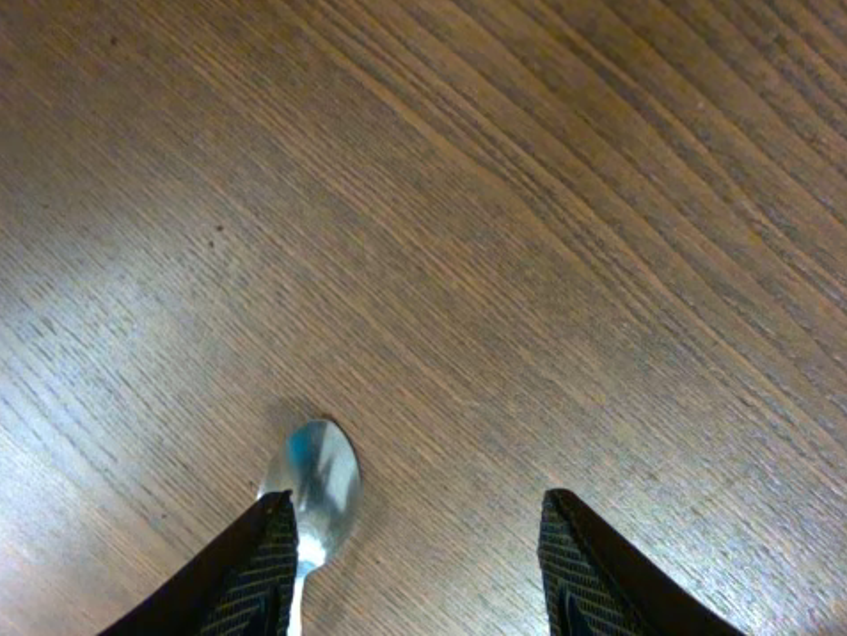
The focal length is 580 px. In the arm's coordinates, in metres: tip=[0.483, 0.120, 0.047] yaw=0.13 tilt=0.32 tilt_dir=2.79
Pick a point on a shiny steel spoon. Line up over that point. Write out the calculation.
Shiny steel spoon: pixel (311, 469)
Going straight down, the gripper lands at: (479, 392)
Error right in the image: about -0.046 m
Error up in the image: about -0.028 m
Image right, in the arm's axes = (cos(yaw), sin(yaw)) = (cos(0.13), sin(0.13)) = (0.992, 0.130)
Image up, in the arm's axes = (-sin(yaw), cos(yaw)) = (-0.130, 0.992)
Move = error right * image right + error up * image up = -0.046 * (0.992, 0.130) + (-0.028) * (-0.130, 0.992) = (-0.042, -0.034) m
Goal = tip + move = (0.483, 0.120) + (-0.042, -0.034) = (0.441, 0.086) m
Length of the move = sqrt((-0.042)^2 + (-0.034)^2) = 0.054 m
Lined up already (within 0.02 m)? 0.054 >= 0.02, so no
